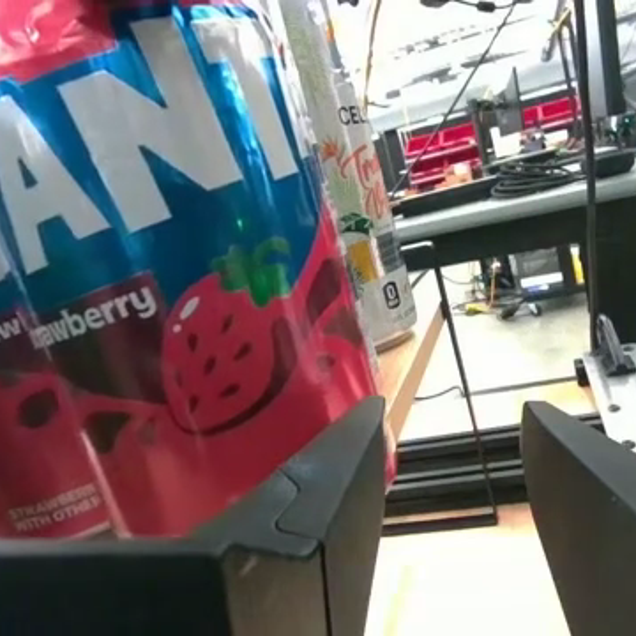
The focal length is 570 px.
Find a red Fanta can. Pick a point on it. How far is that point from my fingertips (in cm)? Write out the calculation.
Where the fingertips would meet: at (455, 423), depth ≈ 11.0 cm
Red Fanta can: at (117, 105), depth ≈ 10.9 cm
Ahead = object depth - fingertip depth = 10.9 - 11.0 = -0.1 cm
Right of the fingertips ≈ -6.5 cm
Down from the fingertips ≈ -6.1 cm
Distance = √(ahead² + right² + down²) = √((-0.1)² + (-6.5)² + (-6.1)²) = 8.9 cm
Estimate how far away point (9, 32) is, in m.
0.11
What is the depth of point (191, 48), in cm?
11.2
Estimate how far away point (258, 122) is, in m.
0.12
